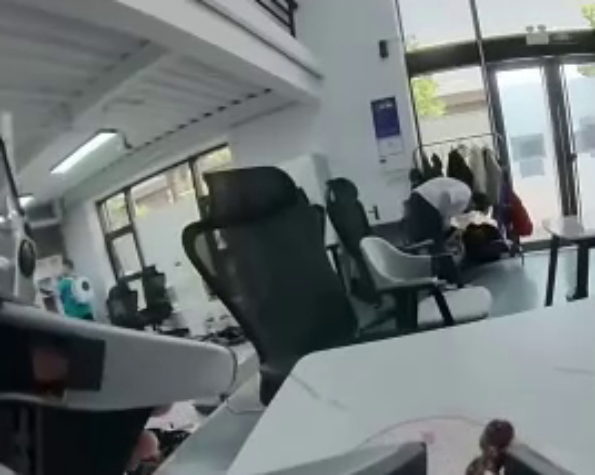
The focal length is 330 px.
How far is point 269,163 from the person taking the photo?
447.7 cm

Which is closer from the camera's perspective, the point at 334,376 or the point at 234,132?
the point at 334,376

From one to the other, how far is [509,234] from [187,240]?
3.452 meters

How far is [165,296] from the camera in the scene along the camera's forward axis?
5.643 m

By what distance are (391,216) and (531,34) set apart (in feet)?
9.014

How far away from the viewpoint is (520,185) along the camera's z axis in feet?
10.911

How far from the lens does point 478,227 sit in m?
3.358

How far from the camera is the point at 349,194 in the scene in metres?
2.085

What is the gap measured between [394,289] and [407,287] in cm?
5.1

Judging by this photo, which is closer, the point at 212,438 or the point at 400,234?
the point at 212,438

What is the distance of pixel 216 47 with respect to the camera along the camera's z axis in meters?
2.590

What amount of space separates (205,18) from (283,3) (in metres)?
1.984

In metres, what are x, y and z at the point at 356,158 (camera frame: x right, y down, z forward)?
(0.637, -0.922, 3.965)

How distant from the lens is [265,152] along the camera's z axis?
448.9 cm

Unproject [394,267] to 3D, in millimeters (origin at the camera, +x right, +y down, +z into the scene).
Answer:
(419, 130, 1477)

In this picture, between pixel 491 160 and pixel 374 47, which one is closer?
pixel 491 160

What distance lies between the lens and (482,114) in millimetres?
3433
